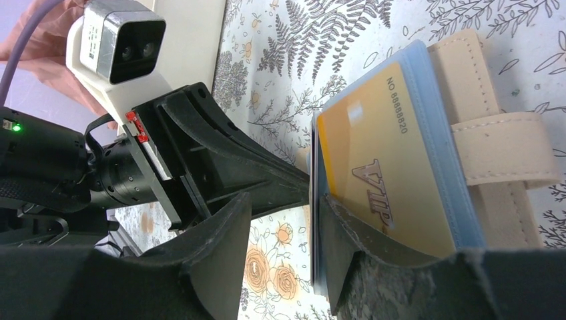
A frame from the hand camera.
Input: If the gold credit card @ x=382, y=183 must end up exactly halfway across the photo, which way does it travel, right or left?
Output: Left.
Input: Should a planner that only sees the left half of the picture be able to grasp the gold credit card @ x=382, y=183?
Output: No.
